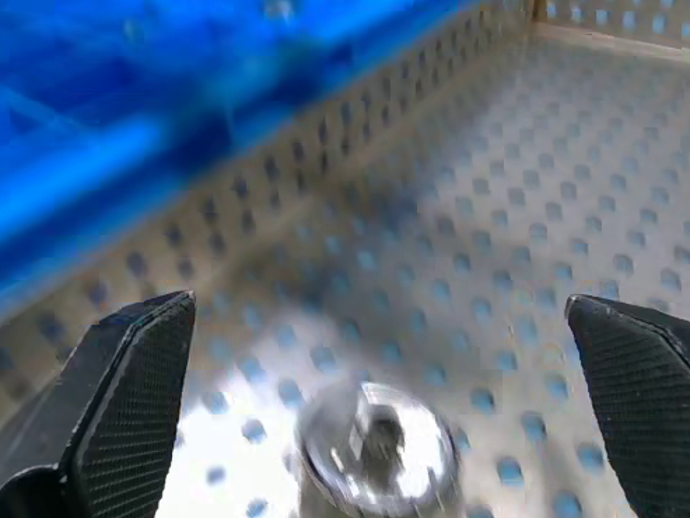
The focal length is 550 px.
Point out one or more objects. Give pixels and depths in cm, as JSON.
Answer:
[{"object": "metal roller", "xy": [378, 469], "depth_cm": 13.8}]

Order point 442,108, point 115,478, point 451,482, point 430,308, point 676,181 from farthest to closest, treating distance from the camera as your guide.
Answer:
point 442,108 → point 676,181 → point 430,308 → point 451,482 → point 115,478

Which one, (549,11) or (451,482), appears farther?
(549,11)

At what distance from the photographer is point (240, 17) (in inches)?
13.23

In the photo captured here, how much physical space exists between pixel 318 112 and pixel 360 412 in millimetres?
118

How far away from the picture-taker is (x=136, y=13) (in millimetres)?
340

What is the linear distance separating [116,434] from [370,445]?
8.9cm

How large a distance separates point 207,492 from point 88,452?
0.295 feet

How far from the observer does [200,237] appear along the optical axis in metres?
0.19

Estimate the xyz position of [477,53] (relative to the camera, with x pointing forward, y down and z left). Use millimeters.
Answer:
(302, -111, -72)

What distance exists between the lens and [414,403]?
0.503 feet

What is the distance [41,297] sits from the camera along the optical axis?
5.61 inches

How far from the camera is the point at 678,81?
0.29 meters

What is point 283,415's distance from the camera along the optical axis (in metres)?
0.15

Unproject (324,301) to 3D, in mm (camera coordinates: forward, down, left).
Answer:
(189, 15, 7)

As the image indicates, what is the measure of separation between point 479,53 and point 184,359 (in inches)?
10.42

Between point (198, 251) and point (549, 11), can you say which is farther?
point (549, 11)

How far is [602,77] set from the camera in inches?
11.91
